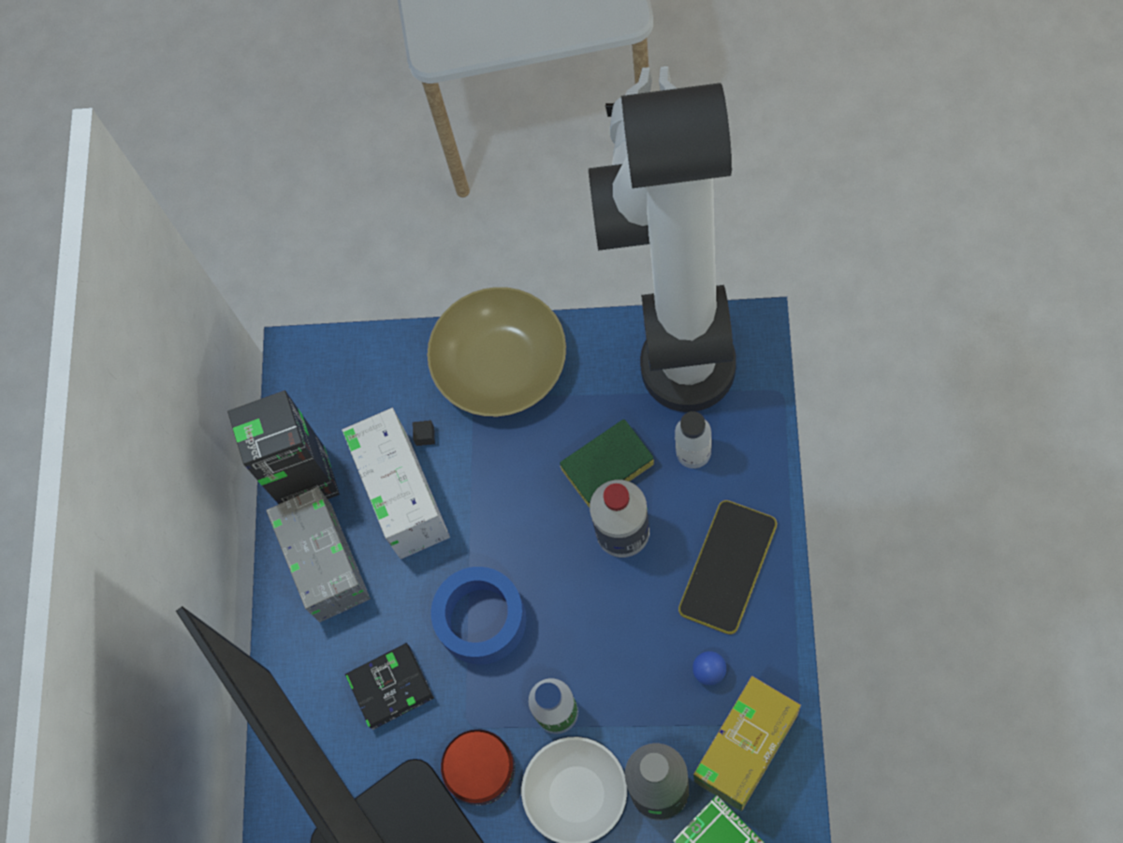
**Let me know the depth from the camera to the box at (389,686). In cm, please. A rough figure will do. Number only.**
190

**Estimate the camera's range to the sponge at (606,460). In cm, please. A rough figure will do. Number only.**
197

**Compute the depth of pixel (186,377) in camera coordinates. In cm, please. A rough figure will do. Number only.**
187

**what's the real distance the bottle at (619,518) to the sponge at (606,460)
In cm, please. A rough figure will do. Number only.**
14

